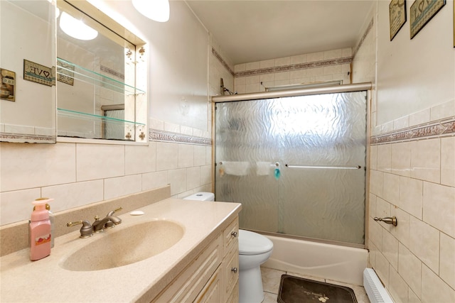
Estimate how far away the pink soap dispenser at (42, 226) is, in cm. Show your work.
Opposite edges: (40, 198), (40, 259)
True size ~ 17.7 cm
Apparent size = 259 - 198 = 61 px
Focal length ~ 200 px
Distance from the camera = focal length * true size / apparent size = 200 * 17.7 / 61 = 58.0 cm
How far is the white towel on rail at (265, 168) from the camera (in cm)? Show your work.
Opposite edges: (256, 166), (274, 166)
True size ~ 18.1 cm
Apparent size = 274 - 256 = 18 px
Distance from the camera = focal length * true size / apparent size = 200 * 18.1 / 18 = 201.1 cm
